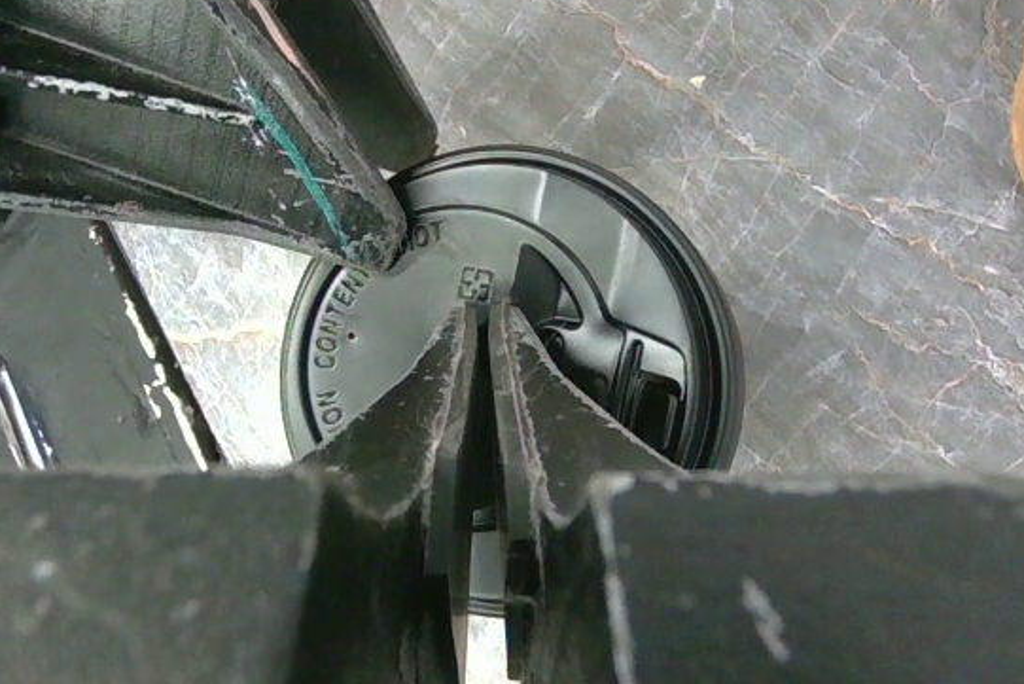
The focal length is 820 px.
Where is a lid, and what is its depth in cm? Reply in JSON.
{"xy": [604, 324], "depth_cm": 14.6}
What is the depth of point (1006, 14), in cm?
24.4
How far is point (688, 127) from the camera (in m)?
0.267
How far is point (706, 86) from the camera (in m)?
0.268
